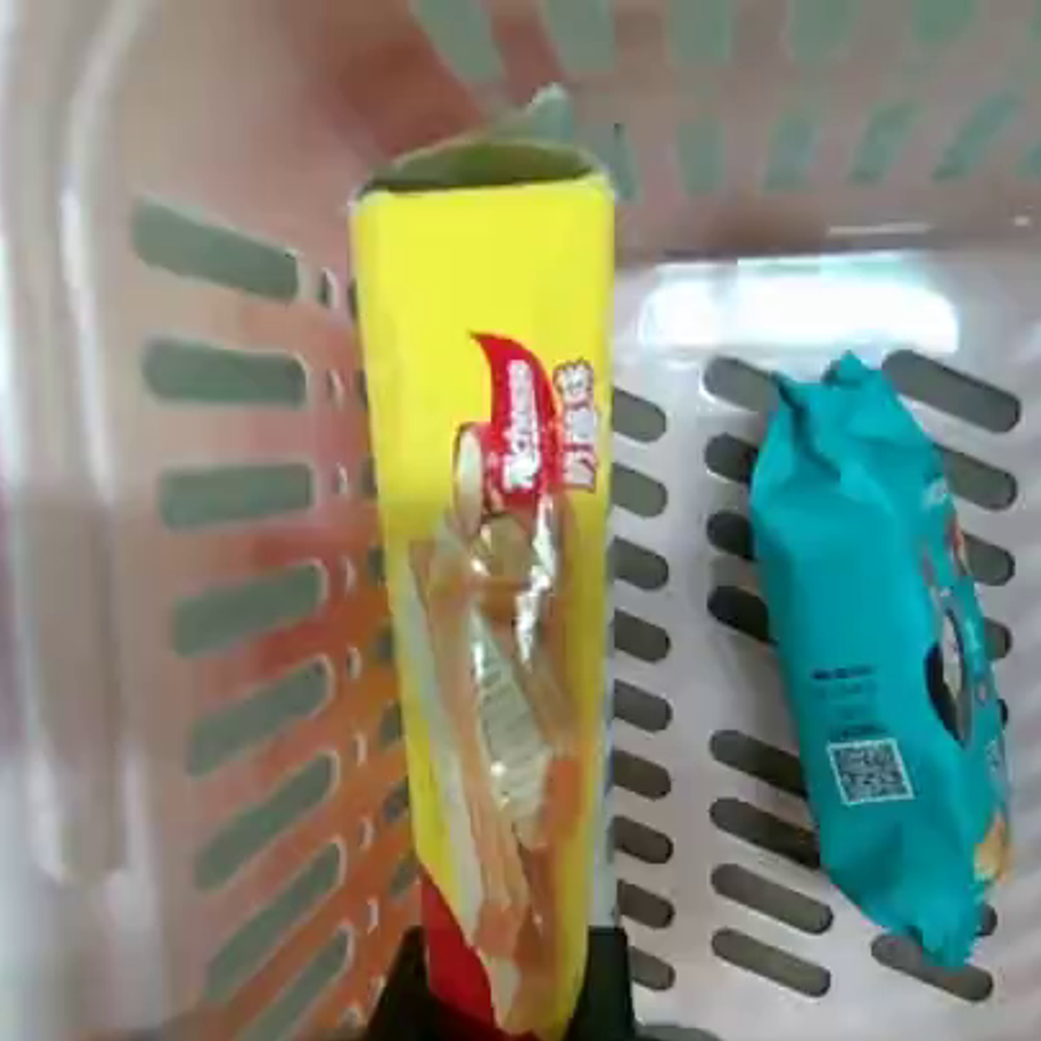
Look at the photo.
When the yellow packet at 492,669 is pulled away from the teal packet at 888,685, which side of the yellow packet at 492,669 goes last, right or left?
Right.
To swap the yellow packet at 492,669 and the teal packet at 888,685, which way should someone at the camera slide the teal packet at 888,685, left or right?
Left.
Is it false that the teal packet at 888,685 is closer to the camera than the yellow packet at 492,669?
Yes.
